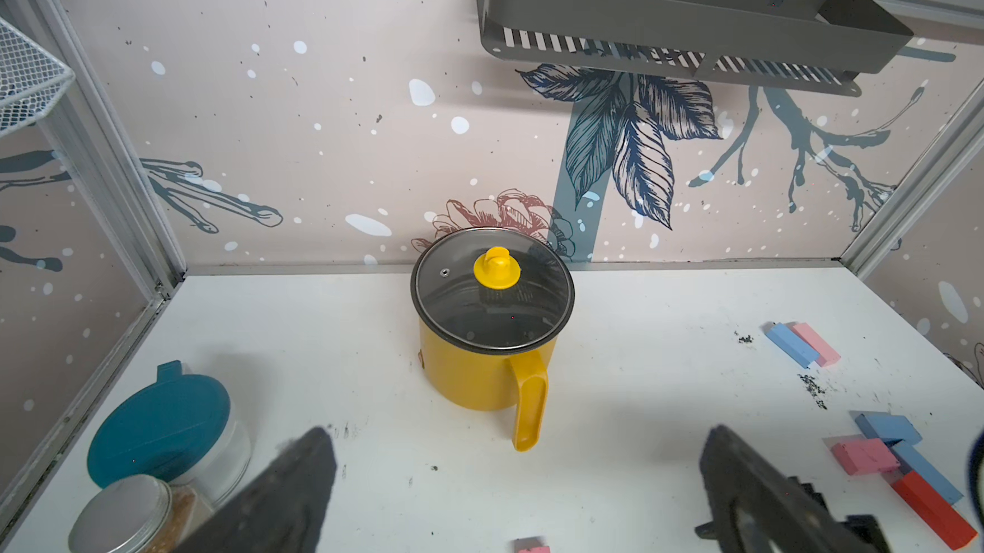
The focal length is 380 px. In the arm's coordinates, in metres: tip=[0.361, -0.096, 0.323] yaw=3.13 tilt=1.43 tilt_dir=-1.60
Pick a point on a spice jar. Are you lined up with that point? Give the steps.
Spice jar: at (140, 518)
Spot straight below the gripper: below the picture
Error right in the picture ≈ -0.199 m
Error up in the picture ≈ 0.043 m
Picture right, in the arm's axes = (cos(yaw), sin(yaw)) = (cos(3.13), sin(3.13)) = (-1.000, 0.012)
Picture up, in the arm's axes = (-sin(yaw), cos(yaw)) = (-0.012, -1.000)
Move = error right · picture right + error up · picture up = -0.199 · (-1.000, 0.012) + 0.043 · (-0.012, -1.000) = (0.198, -0.045) m
Target = tip + move = (0.361, -0.096) + (0.198, -0.045) = (0.559, -0.141) m
Length of the move = √(0.198² + (-0.045)²) = 0.203 m
Lined up (within 0.02 m)? 0.203 ≥ 0.02, so no
